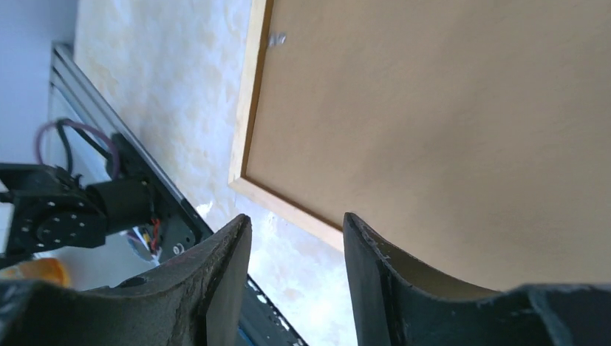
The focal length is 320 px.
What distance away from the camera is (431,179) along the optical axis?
0.636 feet

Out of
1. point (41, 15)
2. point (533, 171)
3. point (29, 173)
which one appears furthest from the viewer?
point (41, 15)

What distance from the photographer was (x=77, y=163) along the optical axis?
522 millimetres

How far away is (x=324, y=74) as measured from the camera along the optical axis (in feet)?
0.74

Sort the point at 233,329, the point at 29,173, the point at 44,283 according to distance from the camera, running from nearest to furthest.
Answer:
1. the point at 44,283
2. the point at 233,329
3. the point at 29,173

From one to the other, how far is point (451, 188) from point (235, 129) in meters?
0.17

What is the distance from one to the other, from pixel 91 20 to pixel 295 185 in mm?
385

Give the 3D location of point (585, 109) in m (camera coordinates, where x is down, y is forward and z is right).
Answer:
(-0.030, 0.149, 0.132)

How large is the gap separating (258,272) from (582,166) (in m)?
0.27

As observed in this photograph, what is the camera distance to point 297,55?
0.24 m

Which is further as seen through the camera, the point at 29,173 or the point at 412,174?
the point at 29,173

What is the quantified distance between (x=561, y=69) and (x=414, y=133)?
75 millimetres

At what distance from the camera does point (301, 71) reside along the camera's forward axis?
0.24m

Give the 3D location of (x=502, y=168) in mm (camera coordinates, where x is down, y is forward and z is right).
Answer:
(-2, 172, 107)

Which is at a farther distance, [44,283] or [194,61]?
[194,61]

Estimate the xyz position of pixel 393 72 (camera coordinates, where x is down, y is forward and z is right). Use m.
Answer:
(-0.062, 0.198, 0.055)

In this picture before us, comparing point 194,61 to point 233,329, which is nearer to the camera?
point 233,329

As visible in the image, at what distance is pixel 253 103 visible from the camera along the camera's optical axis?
25.7 centimetres

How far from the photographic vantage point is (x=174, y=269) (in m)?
0.08

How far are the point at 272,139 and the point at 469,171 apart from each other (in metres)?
0.14

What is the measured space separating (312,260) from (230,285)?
0.17m

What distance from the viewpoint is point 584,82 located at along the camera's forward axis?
0.485 feet

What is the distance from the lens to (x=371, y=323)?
92mm
